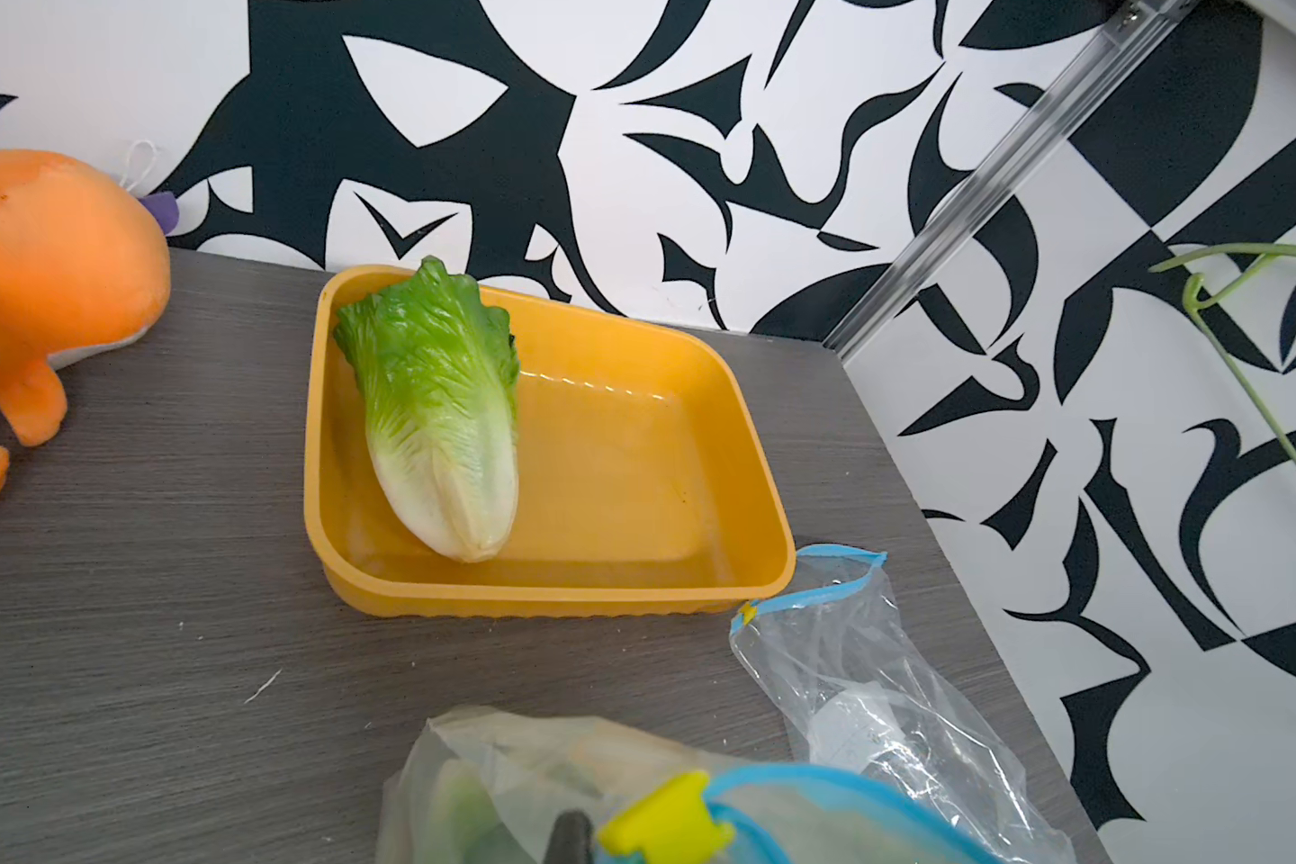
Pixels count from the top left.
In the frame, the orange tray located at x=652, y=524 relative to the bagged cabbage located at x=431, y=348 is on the right.
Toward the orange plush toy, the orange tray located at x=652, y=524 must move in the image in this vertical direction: up.
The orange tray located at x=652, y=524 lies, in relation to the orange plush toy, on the right side of it in the image.
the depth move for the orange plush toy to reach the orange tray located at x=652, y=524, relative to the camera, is farther
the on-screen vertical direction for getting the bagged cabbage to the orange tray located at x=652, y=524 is down
